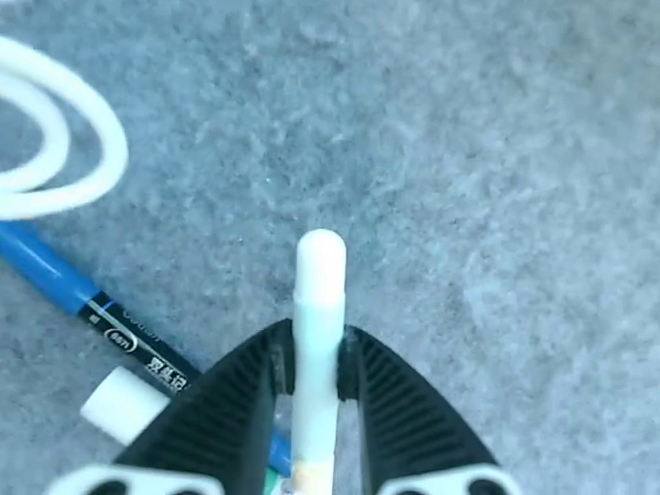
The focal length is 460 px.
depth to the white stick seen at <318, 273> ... 11.3 centimetres
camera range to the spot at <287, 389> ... 11.7 centimetres
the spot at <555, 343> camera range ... 17.4 centimetres
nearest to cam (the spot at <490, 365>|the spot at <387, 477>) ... the spot at <387, 477>
